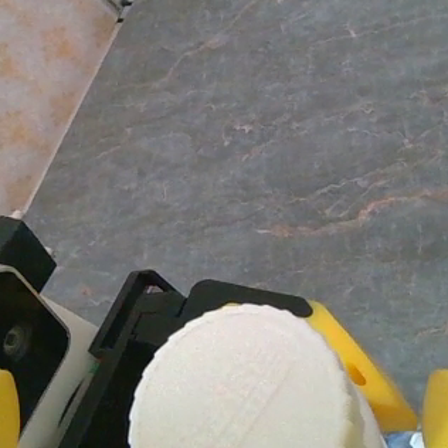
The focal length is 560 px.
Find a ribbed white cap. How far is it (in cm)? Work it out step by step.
Pixel: (248, 427)
Endpoints: (129, 418), (374, 418)
Apparent span = 374 − 129 = 245 px
Real span ≈ 4.4 cm
Distance from the camera = focal length × real span / apparent span = 560 × 4.4 / 245 = 10.1 cm
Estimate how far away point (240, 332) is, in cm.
10.4
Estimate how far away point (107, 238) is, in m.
0.610
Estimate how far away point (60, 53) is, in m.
0.811
